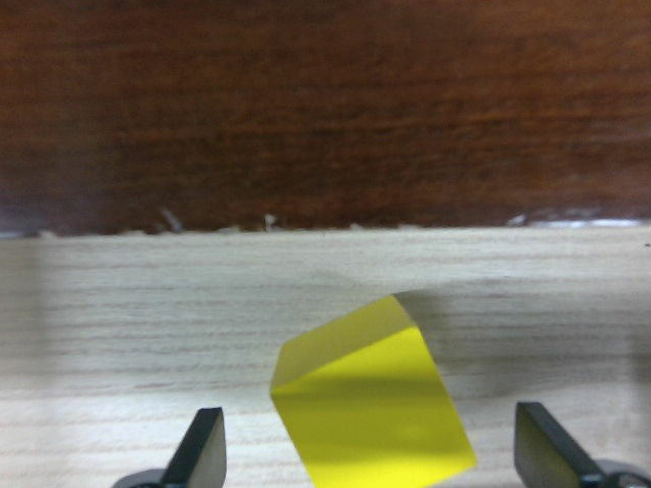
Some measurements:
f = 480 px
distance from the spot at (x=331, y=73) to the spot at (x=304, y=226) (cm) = 3.2
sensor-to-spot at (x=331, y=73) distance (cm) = 9.8
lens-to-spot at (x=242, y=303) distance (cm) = 18.8
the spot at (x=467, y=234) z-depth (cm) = 18.7
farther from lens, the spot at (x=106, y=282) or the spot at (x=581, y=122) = spot at (x=106, y=282)
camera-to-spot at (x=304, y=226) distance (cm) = 9.9
